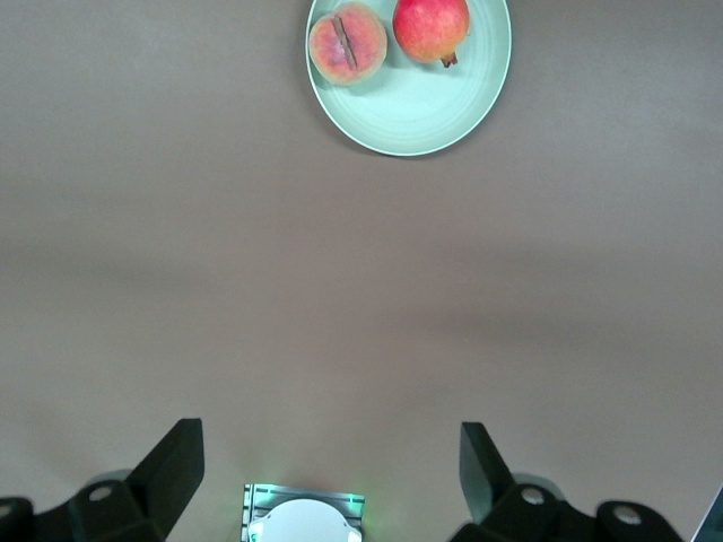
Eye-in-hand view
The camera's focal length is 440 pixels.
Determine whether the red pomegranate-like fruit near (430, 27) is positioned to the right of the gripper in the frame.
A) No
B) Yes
B

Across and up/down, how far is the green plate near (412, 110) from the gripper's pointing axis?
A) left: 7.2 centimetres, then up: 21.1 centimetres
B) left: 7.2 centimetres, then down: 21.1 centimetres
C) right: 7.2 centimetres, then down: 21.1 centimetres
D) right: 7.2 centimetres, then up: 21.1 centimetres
D

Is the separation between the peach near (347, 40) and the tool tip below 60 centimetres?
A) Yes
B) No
A

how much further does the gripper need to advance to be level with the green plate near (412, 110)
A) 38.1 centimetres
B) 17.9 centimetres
A

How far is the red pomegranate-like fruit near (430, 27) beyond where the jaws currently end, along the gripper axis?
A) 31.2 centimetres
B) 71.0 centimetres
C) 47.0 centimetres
A

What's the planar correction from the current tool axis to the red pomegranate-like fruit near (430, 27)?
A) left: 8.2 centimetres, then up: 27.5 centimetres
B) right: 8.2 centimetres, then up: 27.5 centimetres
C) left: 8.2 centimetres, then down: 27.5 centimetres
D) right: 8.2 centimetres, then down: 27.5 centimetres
B

